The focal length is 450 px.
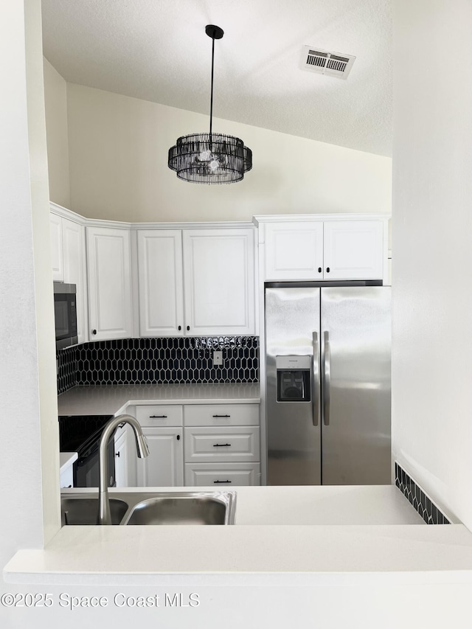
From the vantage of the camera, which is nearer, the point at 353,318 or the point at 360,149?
the point at 353,318

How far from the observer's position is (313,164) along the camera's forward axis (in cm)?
381

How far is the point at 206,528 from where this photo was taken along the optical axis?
3.23 feet

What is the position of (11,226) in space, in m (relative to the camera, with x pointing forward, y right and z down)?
(0.91, -0.45, -0.18)

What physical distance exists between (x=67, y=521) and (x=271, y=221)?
2360mm

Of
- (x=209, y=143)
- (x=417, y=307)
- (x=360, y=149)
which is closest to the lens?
(x=417, y=307)

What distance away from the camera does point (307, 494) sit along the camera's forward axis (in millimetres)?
1333

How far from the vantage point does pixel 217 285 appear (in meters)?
3.61

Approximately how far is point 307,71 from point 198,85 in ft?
3.17

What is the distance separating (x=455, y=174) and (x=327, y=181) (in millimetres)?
3017

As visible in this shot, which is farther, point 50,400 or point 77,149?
point 77,149

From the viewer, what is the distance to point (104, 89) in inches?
150

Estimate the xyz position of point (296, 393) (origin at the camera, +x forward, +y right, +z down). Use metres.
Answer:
(3.15, 0.42, 0.55)

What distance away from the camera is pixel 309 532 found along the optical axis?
96cm

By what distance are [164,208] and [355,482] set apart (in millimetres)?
2633

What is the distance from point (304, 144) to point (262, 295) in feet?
4.88

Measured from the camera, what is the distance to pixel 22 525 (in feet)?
3.01

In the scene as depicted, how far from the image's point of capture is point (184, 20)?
2506mm

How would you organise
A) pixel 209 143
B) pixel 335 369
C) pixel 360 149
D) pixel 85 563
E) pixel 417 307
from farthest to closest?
pixel 360 149 → pixel 335 369 → pixel 209 143 → pixel 417 307 → pixel 85 563

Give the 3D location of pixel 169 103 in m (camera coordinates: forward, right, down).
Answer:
(3.80, -0.56, -1.77)

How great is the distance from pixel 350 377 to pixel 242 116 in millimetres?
2236

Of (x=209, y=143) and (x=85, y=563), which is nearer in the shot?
(x=85, y=563)

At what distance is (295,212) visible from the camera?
12.6 feet
